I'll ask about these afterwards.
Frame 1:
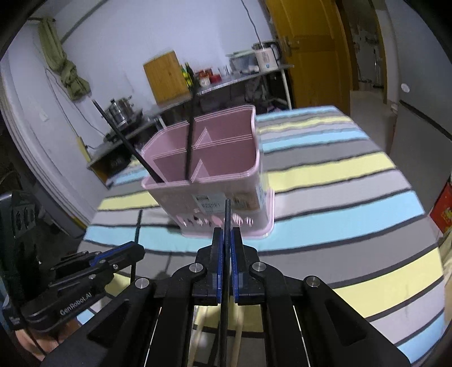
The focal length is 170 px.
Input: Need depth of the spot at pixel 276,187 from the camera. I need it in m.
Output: 0.271 m
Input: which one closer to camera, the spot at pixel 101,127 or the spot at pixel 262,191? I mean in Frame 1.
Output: the spot at pixel 262,191
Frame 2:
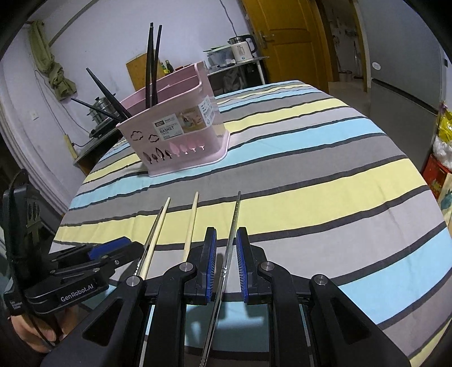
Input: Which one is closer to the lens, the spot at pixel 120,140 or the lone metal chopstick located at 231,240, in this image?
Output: the lone metal chopstick located at 231,240
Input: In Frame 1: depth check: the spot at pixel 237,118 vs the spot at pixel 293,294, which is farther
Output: the spot at pixel 237,118
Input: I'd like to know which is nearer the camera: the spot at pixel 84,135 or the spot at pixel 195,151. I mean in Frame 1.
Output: the spot at pixel 195,151
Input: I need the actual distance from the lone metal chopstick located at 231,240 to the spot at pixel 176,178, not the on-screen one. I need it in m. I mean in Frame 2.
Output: 0.136 m
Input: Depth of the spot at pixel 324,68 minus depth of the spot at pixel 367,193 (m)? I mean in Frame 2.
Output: 1.225 m
